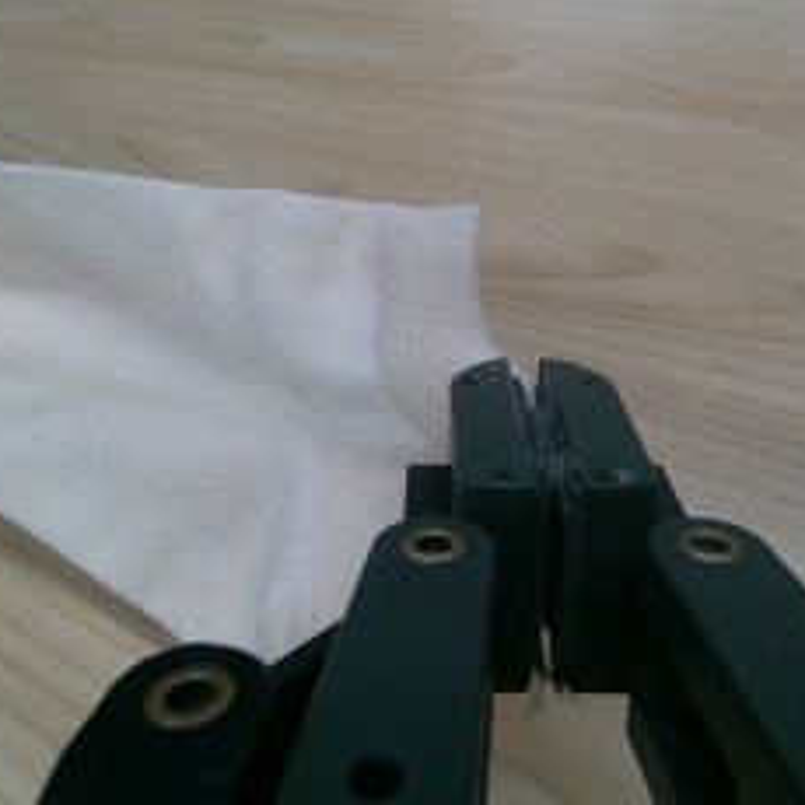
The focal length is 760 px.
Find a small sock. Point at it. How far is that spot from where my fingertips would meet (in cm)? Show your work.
Where the fingertips would meet: at (523, 443), depth ~ 11.2 cm
Small sock: at (152, 358), depth ~ 16.1 cm
Ahead = object depth - fingertip depth = 16.1 - 11.2 = 4.9 cm
Right of the fingertips ~ -7.5 cm
Down from the fingertips ~ -1.4 cm
Straight-line distance = sqrt(ahead**2 + right**2 + down**2) = sqrt(4.9**2 + (-7.5)**2 + (-1.4)**2) = 9.1 cm
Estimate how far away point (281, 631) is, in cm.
11.3
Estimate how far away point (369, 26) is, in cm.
25.5
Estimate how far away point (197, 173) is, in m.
0.23
